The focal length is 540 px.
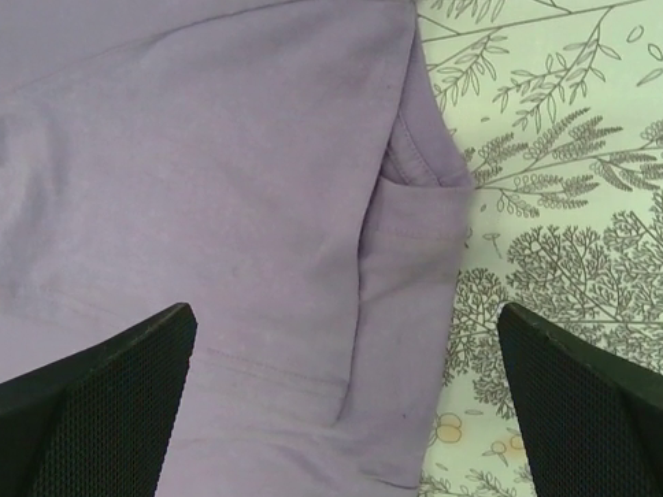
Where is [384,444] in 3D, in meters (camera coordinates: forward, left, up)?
(0.251, -0.025, -0.092)

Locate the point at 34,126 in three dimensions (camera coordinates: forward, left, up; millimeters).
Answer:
(267, 145, 60)

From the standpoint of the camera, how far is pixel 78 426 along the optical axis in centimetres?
8.9

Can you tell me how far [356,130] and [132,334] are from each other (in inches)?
5.28

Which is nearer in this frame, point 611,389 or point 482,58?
point 611,389

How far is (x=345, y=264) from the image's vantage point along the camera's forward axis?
23.6cm

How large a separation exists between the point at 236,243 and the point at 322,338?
0.194 feet

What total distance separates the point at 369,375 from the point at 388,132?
109mm

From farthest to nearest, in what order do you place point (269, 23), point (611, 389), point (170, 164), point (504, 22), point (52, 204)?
point (52, 204) → point (170, 164) → point (269, 23) → point (504, 22) → point (611, 389)

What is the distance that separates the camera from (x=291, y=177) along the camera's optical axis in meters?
0.235

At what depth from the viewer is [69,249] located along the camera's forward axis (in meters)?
0.277

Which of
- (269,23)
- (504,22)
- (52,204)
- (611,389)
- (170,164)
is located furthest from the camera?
(52,204)

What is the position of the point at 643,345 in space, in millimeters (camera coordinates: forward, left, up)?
(209, -124, -39)

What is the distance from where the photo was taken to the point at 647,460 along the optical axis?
7.3cm

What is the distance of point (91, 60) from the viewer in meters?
0.250

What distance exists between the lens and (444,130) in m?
0.212

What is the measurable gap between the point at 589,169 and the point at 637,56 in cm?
4.2

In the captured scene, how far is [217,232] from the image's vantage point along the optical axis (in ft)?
0.823

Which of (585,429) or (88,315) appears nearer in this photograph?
(585,429)

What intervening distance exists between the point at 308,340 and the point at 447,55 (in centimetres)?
13.7

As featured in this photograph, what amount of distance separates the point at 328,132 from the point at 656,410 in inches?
6.82

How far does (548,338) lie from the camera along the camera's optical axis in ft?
0.367
